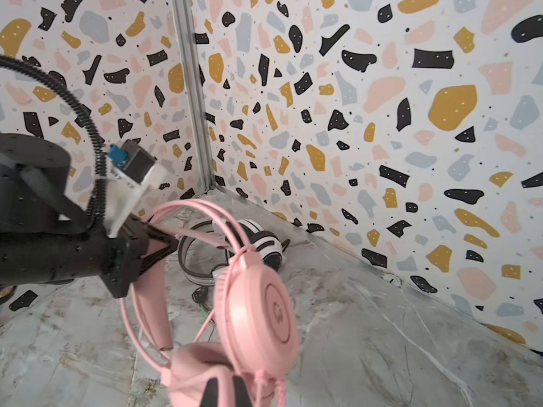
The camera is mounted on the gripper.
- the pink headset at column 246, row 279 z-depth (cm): 27.8
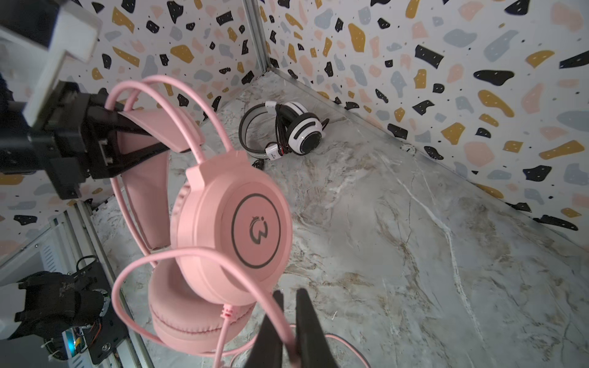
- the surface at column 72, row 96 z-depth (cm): 19.3
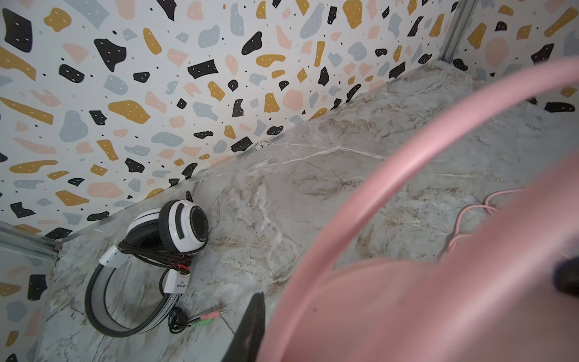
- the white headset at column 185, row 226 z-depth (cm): 34.9
